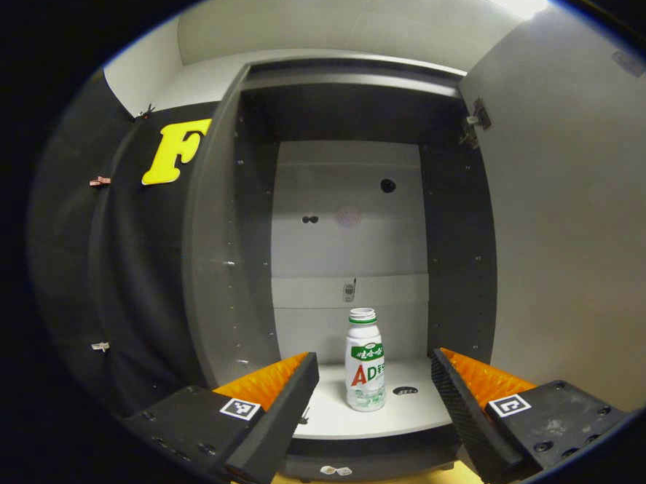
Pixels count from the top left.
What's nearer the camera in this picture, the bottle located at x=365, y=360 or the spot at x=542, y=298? spot at x=542, y=298
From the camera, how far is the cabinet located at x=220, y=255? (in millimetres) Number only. 287
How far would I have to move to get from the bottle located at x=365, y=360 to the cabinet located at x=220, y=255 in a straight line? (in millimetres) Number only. 256
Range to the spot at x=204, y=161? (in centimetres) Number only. 23.3
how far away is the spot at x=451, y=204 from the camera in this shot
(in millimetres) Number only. 364
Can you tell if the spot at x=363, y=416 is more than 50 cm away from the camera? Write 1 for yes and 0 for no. 0
